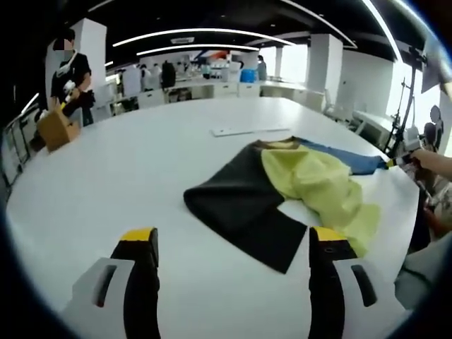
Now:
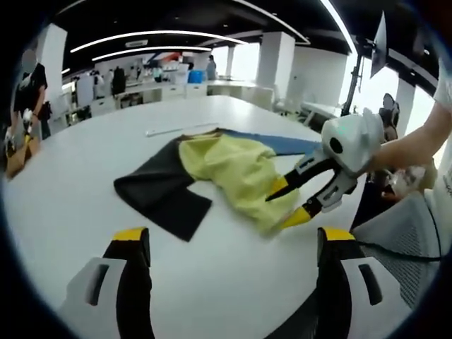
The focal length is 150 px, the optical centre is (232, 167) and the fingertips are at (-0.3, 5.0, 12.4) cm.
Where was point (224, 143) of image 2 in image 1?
[312, 158]
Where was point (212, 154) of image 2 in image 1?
[303, 170]
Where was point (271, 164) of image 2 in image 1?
[358, 187]
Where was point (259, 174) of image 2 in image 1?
[352, 199]
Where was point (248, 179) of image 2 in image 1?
[345, 205]
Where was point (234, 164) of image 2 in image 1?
[334, 187]
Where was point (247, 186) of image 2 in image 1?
[346, 213]
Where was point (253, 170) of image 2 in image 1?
[348, 194]
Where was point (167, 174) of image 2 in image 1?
[252, 188]
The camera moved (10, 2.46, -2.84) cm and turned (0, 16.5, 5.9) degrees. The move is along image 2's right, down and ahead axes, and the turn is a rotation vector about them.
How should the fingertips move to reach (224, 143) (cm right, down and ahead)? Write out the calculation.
In image 1: (312, 158)
Lens distortion: too large to triangulate
Estimated depth ≈ 34.2 cm
Right of the camera = (x - centre x) * depth / focal length = (224 - 232) * 34.2 / 150 = -1.8 cm
Down from the camera = (y - centre y) * depth / focal length = (143 - 167) * 34.2 / 150 = -5.5 cm
From the fingertips = (right, down, depth) - fingertips = (-1.8, -5.5, 34.2) - (-0.3, 5.0, 12.4) = (-1.5, -10.5, 21.8) cm
If I closed now, would that point be between the fingertips? no
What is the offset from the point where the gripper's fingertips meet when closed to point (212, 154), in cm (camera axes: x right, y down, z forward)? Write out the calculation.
In image 1: (303, 170)
Lens distortion: too large to triangulate
Estimated depth ≈ 32.4 cm
Right of the camera = (x - centre x) * depth / focal length = (212 - 232) * 32.4 / 150 = -4.3 cm
Down from the camera = (y - centre y) * depth / focal length = (154 - 167) * 32.4 / 150 = -2.8 cm
From the fingertips = (right, down, depth) - fingertips = (-4.3, -2.8, 32.4) - (-0.3, 5.0, 12.4) = (-4.0, -7.8, 20.0) cm
If I closed now, would that point be between the fingertips? no
